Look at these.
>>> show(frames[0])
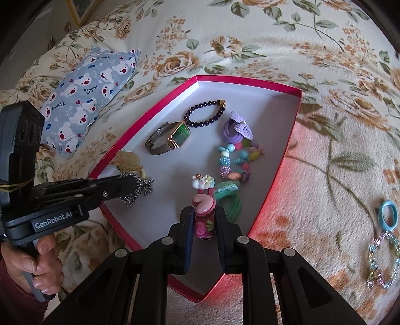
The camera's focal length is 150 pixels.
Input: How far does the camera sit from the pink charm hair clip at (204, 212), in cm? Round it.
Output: About 12 cm.
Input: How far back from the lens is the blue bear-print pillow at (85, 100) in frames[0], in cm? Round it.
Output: About 40 cm.
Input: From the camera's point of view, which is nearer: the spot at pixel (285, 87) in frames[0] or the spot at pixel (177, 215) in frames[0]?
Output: The spot at pixel (177, 215) in frames[0].
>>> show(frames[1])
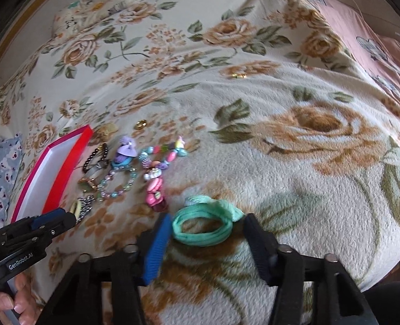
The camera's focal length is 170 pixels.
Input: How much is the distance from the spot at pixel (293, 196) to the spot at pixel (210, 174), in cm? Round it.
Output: About 8 cm.
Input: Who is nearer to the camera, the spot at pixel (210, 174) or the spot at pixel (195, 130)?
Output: The spot at pixel (210, 174).
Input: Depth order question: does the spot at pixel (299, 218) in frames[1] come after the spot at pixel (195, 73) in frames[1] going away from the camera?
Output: No.
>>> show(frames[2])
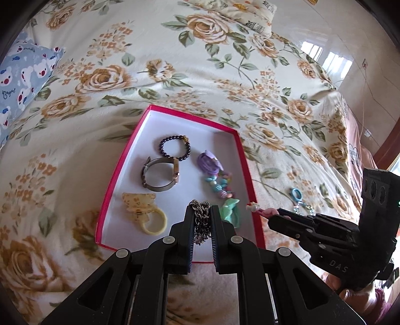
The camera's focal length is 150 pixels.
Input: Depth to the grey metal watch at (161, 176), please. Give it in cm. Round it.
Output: About 23 cm.
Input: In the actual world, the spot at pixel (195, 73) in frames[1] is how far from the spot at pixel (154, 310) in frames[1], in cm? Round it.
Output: About 47 cm.
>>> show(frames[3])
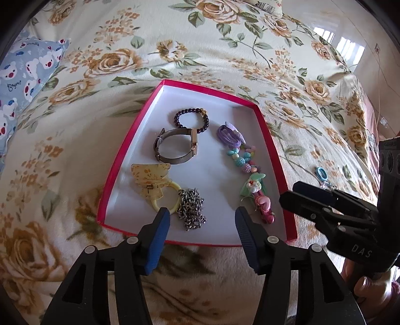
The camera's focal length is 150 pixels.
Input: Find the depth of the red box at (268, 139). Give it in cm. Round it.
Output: About 25 cm.
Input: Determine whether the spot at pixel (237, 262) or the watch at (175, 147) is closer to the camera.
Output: The spot at pixel (237, 262).
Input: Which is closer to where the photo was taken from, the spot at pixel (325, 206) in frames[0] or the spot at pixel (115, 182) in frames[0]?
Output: The spot at pixel (325, 206) in frames[0].
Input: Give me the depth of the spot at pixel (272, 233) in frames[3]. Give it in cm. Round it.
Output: About 17 cm.
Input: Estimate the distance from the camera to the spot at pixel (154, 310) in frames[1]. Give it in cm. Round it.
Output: About 9 cm.
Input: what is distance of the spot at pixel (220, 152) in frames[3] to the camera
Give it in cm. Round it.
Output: About 23 cm.
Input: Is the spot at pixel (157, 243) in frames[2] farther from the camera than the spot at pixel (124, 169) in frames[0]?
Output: No.
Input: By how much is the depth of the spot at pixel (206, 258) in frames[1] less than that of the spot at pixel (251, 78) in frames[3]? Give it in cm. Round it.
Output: 35 cm.
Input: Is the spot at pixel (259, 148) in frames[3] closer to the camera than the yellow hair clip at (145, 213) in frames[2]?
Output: No.
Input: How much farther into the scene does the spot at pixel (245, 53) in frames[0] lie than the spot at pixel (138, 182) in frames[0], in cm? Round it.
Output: About 19 cm.
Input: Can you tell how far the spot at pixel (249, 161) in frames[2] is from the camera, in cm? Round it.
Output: About 35 cm.
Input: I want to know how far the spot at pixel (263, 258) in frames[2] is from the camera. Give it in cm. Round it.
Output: About 7 cm.
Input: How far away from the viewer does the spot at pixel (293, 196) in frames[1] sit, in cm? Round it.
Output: About 12 cm.
